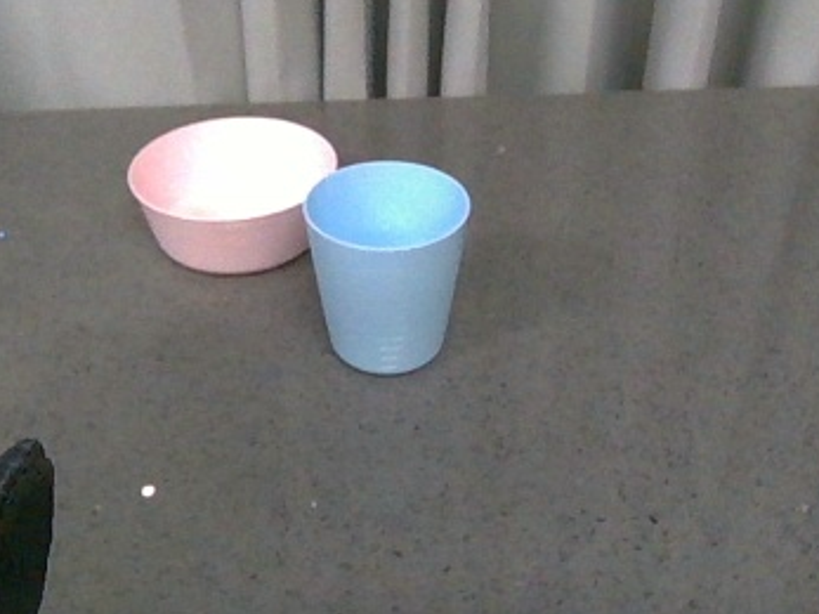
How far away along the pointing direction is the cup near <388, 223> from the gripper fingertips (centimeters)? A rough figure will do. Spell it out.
Thirty-four centimetres.
